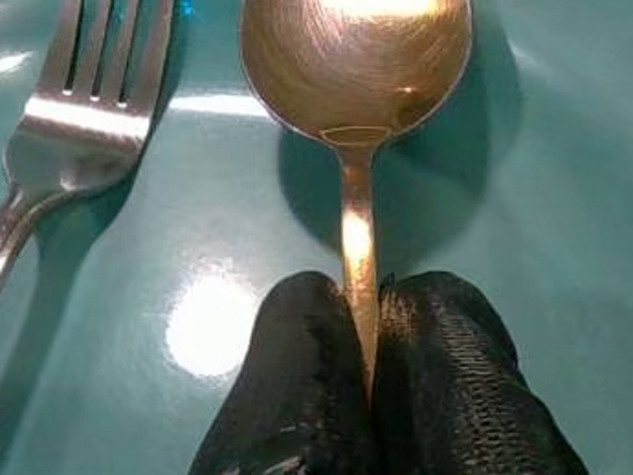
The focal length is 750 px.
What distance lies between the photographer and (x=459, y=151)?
12.4 cm

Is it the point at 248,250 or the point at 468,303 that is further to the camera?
the point at 248,250

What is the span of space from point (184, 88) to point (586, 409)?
3.40 inches

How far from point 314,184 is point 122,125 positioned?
0.034m

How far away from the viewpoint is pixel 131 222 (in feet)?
0.408

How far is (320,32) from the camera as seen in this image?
0.116m

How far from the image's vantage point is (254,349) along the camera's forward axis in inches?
3.17

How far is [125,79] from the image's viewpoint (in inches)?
5.11

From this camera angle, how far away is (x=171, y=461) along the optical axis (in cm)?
10.4

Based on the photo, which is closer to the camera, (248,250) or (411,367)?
(411,367)

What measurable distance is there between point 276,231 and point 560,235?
1.76 inches

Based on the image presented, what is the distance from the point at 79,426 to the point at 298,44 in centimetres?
6.6

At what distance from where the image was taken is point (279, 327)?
82 millimetres

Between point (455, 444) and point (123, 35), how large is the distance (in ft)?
0.322

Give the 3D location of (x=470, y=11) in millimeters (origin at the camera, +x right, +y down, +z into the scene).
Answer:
(23, -34, 112)

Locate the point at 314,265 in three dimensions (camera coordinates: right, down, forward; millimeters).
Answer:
(0, 4, 118)

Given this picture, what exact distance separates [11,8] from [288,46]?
54mm

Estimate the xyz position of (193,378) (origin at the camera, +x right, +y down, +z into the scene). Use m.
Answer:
(-0.018, 0.021, 0.110)

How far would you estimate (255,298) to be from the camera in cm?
11.6

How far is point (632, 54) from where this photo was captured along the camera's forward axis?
119mm

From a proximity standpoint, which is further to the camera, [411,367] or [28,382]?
[28,382]
